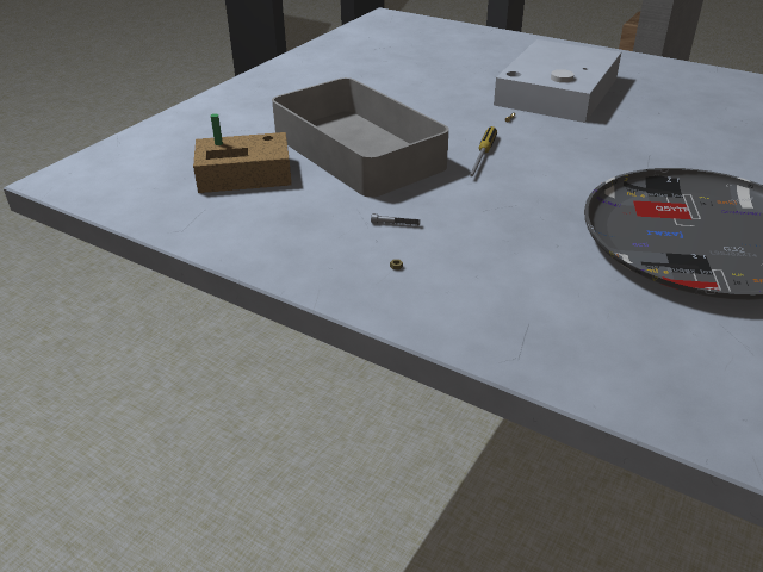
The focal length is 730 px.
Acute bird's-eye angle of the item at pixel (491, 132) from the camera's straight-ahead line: 18 degrees
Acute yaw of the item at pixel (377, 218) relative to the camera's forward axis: 80 degrees
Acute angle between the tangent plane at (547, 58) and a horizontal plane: 0 degrees
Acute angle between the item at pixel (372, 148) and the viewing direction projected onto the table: 37 degrees
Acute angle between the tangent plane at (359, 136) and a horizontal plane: 0 degrees
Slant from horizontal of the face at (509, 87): 90 degrees
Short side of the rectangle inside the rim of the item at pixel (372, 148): 10 centimeters
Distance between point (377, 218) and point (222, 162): 17 centimeters
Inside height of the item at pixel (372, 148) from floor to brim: 4 centimeters
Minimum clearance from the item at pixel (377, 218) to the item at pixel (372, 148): 4 centimeters
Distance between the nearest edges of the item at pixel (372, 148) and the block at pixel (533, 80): 15 centimeters
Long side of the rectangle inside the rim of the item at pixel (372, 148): 18 centimeters
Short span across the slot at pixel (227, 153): 2 centimeters
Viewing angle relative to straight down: 53 degrees
